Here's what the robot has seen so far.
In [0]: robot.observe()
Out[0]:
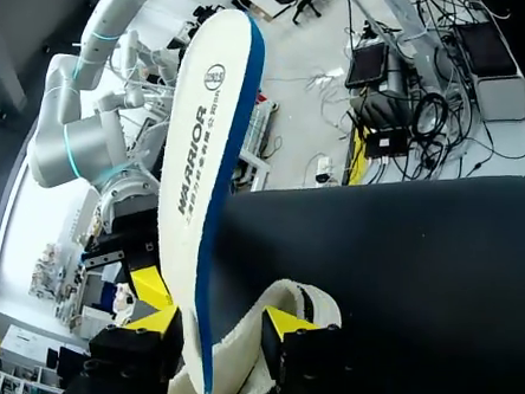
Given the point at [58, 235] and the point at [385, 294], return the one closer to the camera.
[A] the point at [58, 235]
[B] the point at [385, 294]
B
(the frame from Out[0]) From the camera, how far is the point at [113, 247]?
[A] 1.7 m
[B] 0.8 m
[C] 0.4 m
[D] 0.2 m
D
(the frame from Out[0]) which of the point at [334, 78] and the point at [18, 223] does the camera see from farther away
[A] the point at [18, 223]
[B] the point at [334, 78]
A
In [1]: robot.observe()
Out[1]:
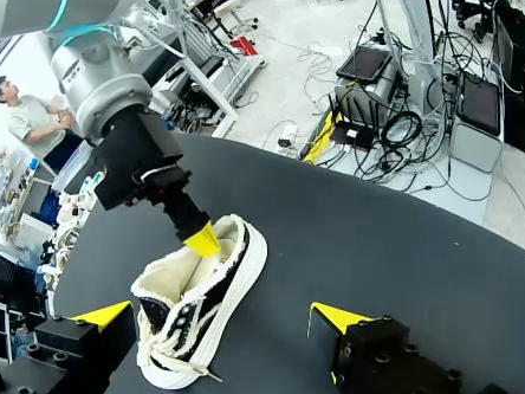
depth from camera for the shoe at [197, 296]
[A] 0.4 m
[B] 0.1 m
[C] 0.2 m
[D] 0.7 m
C
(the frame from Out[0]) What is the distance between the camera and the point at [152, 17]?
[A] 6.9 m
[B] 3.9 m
B
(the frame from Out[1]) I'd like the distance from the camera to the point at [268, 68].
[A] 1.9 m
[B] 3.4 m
A
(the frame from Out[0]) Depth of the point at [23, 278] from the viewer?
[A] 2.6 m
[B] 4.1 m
A
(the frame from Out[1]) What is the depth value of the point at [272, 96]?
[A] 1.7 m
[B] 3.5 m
A
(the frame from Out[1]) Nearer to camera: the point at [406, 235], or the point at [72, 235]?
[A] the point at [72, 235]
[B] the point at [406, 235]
B
